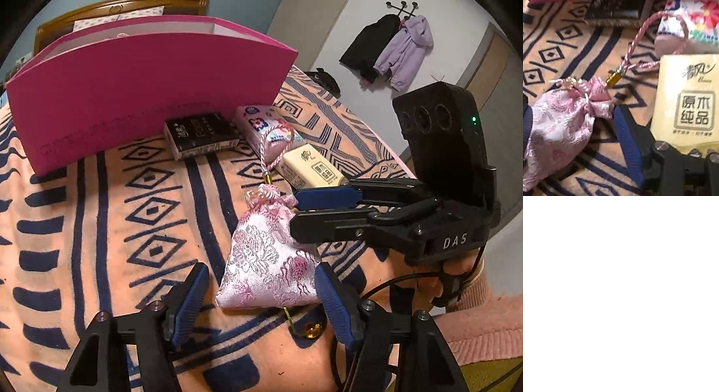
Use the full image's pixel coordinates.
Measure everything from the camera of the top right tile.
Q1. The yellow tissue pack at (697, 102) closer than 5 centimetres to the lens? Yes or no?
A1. No

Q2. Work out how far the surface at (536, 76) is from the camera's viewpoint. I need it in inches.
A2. I'd estimate 7.6 inches.

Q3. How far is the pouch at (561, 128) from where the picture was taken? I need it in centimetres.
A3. Around 11.9 centimetres.

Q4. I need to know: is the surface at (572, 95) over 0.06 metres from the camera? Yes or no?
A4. Yes

